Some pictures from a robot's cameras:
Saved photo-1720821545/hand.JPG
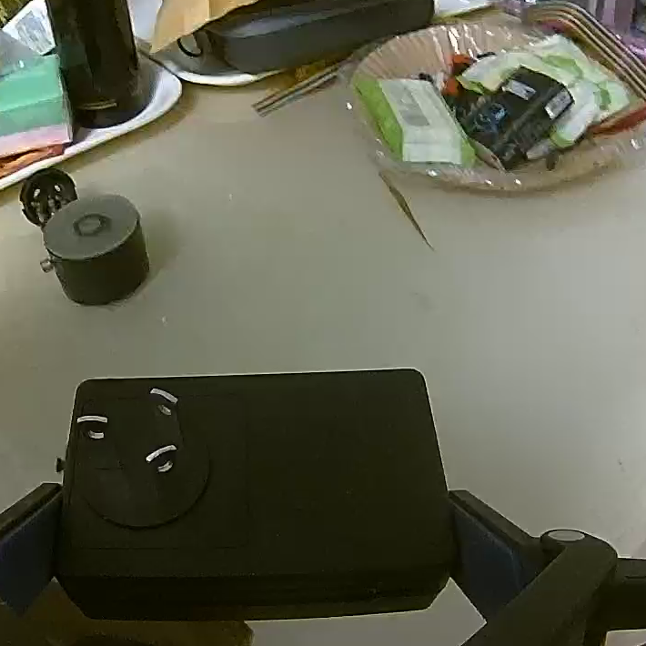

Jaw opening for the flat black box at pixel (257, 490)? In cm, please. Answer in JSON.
{"value_cm": 4.7}

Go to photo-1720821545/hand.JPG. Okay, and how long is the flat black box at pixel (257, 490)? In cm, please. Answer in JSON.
{"value_cm": 7.5}

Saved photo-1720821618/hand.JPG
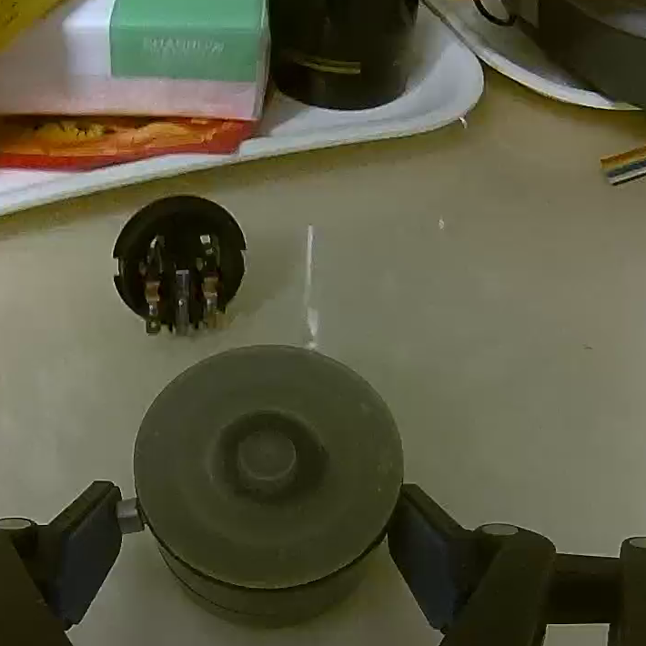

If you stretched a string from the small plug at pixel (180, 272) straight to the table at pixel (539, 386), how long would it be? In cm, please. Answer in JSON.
{"value_cm": 11.5}

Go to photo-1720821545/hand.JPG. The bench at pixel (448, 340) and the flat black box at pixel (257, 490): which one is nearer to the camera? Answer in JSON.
{"value": "flat black box"}

